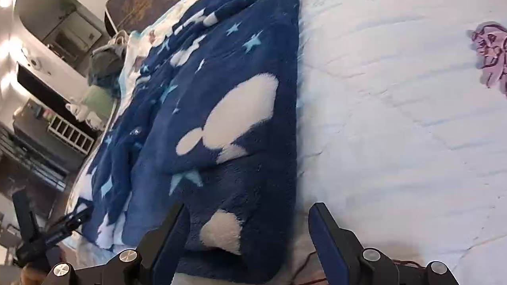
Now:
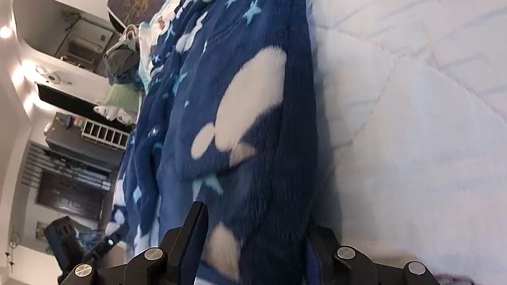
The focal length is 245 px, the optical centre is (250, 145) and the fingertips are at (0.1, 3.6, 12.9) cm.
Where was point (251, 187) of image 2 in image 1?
[239, 181]
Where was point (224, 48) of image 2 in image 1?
[220, 68]
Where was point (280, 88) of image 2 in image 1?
[271, 107]
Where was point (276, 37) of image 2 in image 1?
[271, 67]
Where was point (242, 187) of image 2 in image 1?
[228, 181]
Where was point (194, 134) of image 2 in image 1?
[180, 136]
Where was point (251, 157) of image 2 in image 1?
[241, 157]
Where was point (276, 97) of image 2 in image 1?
[267, 113]
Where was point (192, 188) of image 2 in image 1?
[171, 181]
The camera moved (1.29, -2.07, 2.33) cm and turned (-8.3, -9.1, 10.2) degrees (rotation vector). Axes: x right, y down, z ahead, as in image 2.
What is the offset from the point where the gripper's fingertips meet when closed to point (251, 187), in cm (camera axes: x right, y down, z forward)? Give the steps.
Same point in image 1: (239, 181)
Lens distortion: small
With the camera's turn undone = (239, 181) rotated by (8.3, 9.1, -10.2) degrees = (281, 143)
Shift in y = 143 - 187 = -44 px
Pixels from centre = 143 - 145 = -2 px
Depth = (focal length * move down - pixels from centre * move ahead) / shift = (245 * (-2.07) - (-2) * 2.33) / (-44) = (-507.15 - (-4.66)) / (-44) = -502.49 / (-44) = 11.4 cm
Right of the camera = (x - centre x) * depth / focal length = (251 - 250) * 11.4 / 245 = 0.0 cm
Down from the camera = (y - centre y) * depth / focal length = (187 - 145) * 11.4 / 245 = 2.0 cm
From the fingertips = (right, down, depth) - fingertips = (0.0, 2.0, 11.4) - (0.1, 3.6, 12.9) = (-0.1, -1.6, -1.5) cm
Between the fingers? no
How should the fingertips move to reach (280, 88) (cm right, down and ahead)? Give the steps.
Same point in image 1: (271, 107)
Lens distortion: small
With the camera's turn undone = (271, 107) rotated by (8.3, 9.1, -10.2) degrees = (302, 61)
Shift in y = 61 - 88 = -27 px
Pixels from centre = 61 - 145 = -84 px
Depth = (focal length * move down - pixels from centre * move ahead) / shift = (245 * (-2.07) - (-84) * 2.33) / (-27) = (-507.15 - (-195.72)) / (-27) = -311.43 / (-27) = 11.5 cm
Right of the camera = (x - centre x) * depth / focal length = (280 - 250) * 11.5 / 245 = 1.4 cm
Down from the camera = (y - centre y) * depth / focal length = (88 - 145) * 11.5 / 245 = -2.7 cm
From the fingertips = (right, down, depth) - fingertips = (1.4, -2.7, 11.5) - (0.1, 3.6, 12.9) = (1.3, -6.3, -1.4) cm
Between the fingers? no
